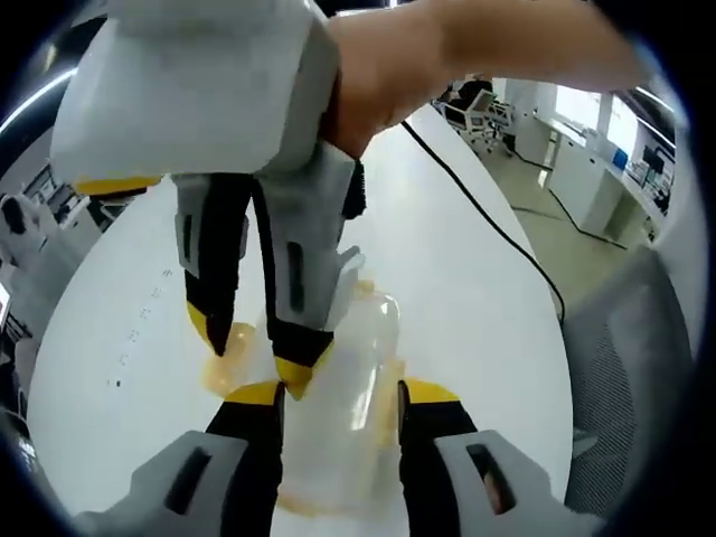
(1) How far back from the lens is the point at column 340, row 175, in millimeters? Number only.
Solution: 71
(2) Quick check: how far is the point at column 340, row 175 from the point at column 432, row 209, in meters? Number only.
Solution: 0.321
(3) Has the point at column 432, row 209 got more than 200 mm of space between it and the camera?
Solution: yes
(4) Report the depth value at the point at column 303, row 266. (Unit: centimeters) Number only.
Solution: 8.1
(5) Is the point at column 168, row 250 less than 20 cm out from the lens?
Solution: no
